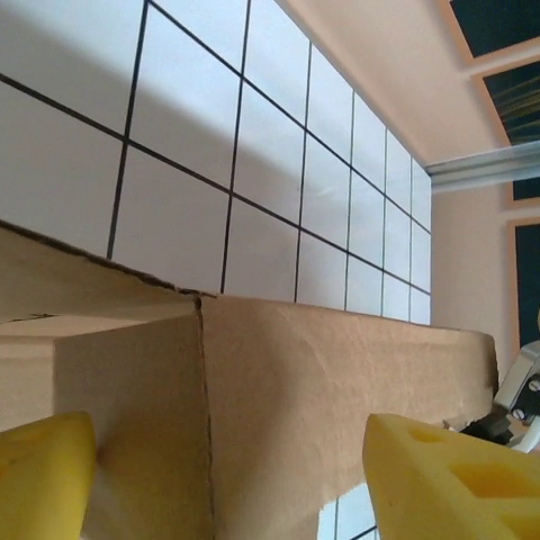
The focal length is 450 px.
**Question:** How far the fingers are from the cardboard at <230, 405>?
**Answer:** 1.3 cm.

